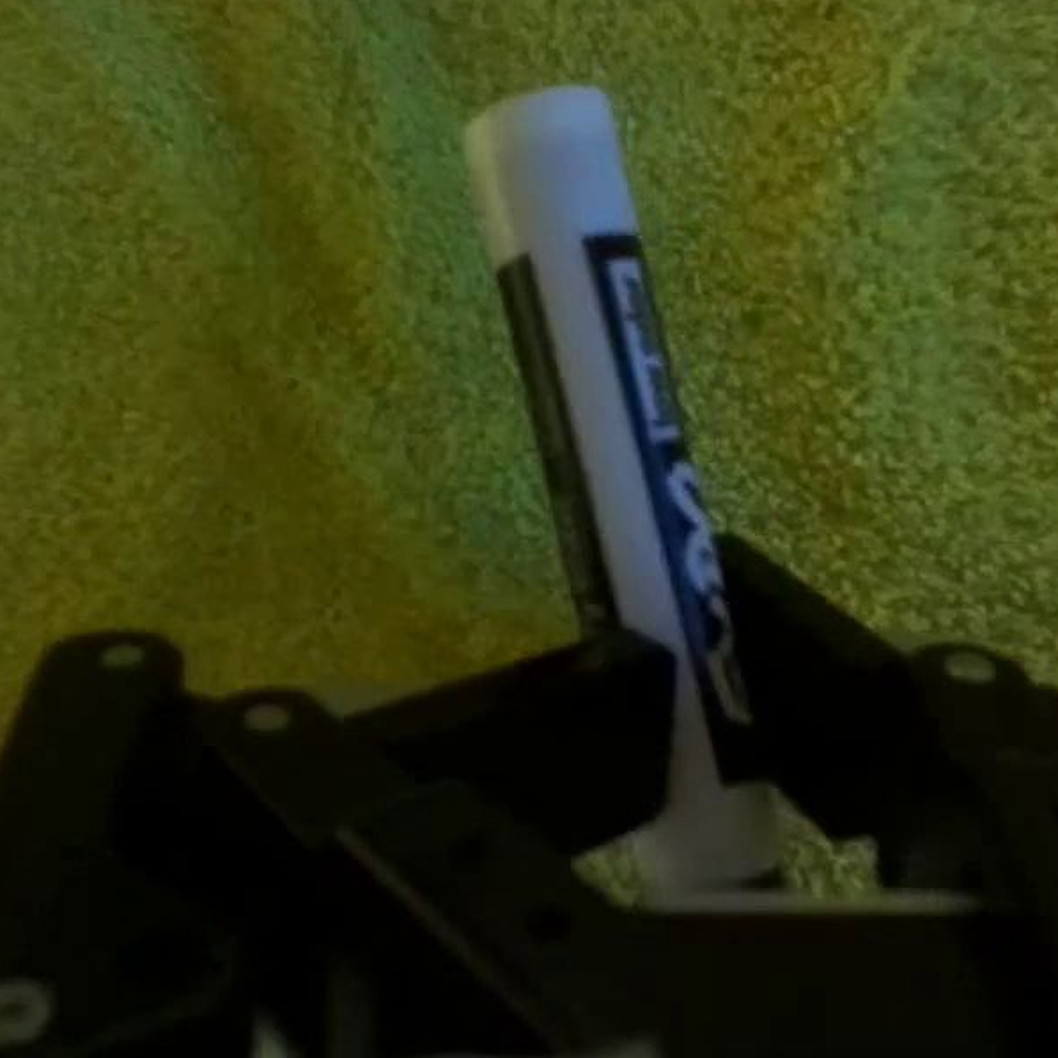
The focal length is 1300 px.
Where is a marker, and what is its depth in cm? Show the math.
Position in the image: (543, 139)
Edge pixels: (554, 510), (696, 476)
Span in pixels = sqrt((696 - 554)**2 + (510 - 476)**2) = 146 px
Physical span ~ 1.6 cm
Depth = focal length * physical span / span in pixels = 1300 * 1.6 / 146 = 14.2 cm
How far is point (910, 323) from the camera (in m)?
0.177
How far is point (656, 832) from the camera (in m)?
0.145
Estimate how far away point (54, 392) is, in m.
0.210
